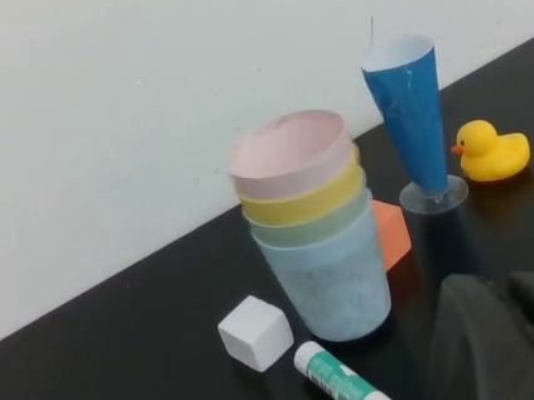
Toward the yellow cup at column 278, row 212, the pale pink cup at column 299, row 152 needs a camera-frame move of 1.6 centimeters to the left, 3.5 centimeters down and 2.4 centimeters back.
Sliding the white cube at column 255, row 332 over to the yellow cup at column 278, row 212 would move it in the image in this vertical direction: up.
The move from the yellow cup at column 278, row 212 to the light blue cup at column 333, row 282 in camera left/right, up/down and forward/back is 3.6 centimeters to the right, 4.5 centimeters down and 2.2 centimeters forward.
